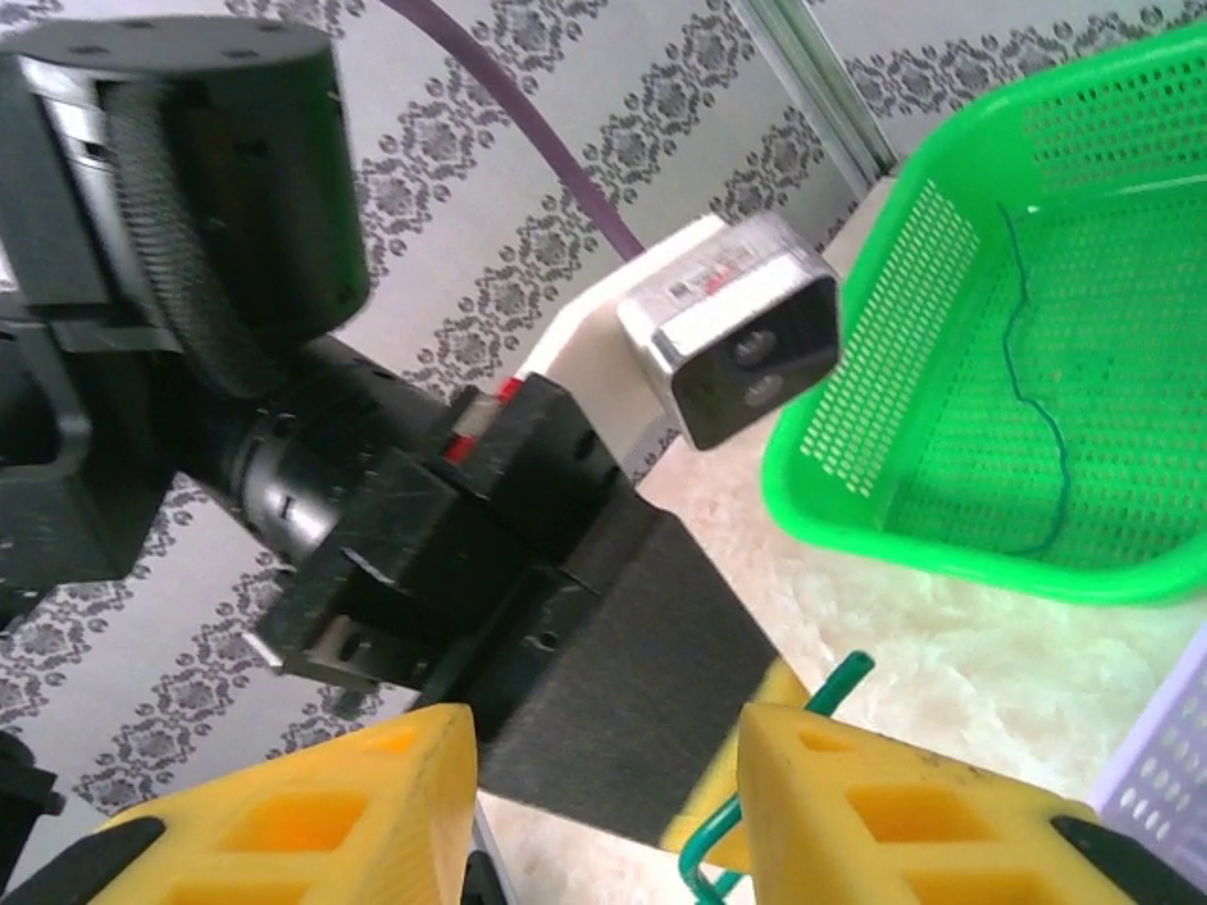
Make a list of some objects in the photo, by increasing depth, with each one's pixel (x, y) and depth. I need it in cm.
1. light purple plastic basket: [1153, 790], 29.7 cm
2. green plastic basket: [1017, 398], 49.6 cm

